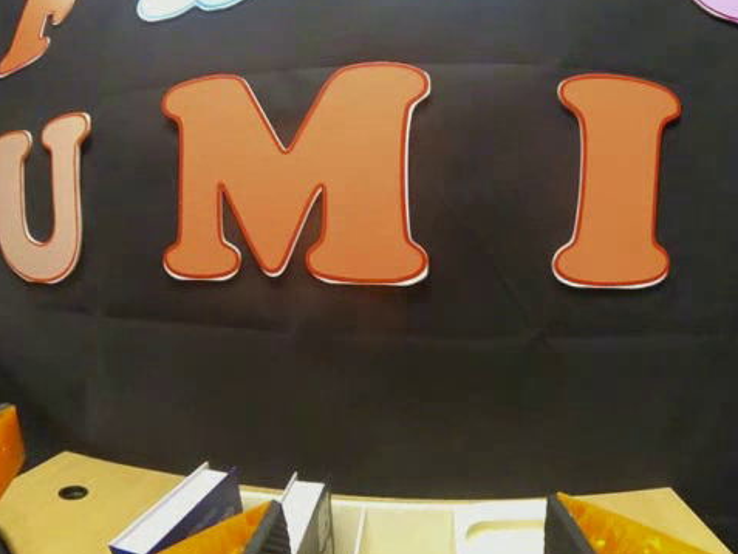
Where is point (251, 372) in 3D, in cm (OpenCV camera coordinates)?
(-17.6, 15.8, 71.2)

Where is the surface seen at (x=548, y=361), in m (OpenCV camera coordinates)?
(0.241, 0.127, 0.630)

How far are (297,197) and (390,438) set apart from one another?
409 millimetres

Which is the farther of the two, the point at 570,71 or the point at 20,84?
the point at 20,84

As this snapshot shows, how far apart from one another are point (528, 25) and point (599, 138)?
0.203m

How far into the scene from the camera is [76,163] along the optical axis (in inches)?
28.61

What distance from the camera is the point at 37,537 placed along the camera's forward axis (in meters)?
0.508

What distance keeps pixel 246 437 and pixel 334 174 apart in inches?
18.59

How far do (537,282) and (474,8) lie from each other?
0.439 metres

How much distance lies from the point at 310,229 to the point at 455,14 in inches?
15.62

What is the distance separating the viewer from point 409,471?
692 mm

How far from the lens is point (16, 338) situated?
806 millimetres

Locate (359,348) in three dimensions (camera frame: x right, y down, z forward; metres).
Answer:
(-0.013, 0.112, 0.675)

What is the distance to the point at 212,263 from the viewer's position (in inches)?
27.45

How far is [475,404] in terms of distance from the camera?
657 millimetres

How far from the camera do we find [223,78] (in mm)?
660

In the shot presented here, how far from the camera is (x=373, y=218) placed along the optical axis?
64.2cm

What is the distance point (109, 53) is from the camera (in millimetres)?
701

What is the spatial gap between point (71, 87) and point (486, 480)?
1.030 metres

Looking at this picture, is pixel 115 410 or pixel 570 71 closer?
pixel 570 71

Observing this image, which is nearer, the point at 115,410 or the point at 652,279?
the point at 652,279
